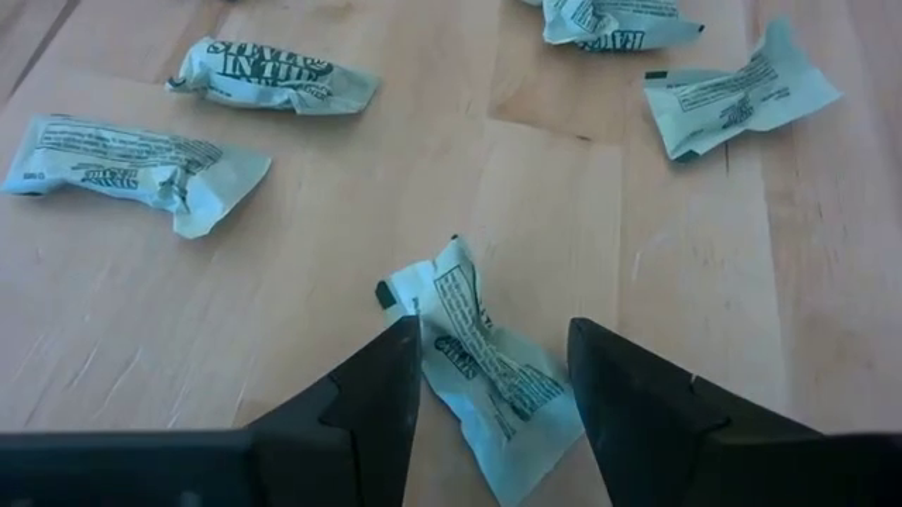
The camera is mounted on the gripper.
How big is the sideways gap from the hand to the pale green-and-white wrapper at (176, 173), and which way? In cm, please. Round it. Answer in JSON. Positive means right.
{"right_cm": -8}
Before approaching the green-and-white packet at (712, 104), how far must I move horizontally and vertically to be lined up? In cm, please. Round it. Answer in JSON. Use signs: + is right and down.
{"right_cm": 7, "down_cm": -5}
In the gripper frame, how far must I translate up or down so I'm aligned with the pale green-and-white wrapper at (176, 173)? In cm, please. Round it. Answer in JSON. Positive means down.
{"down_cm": -4}
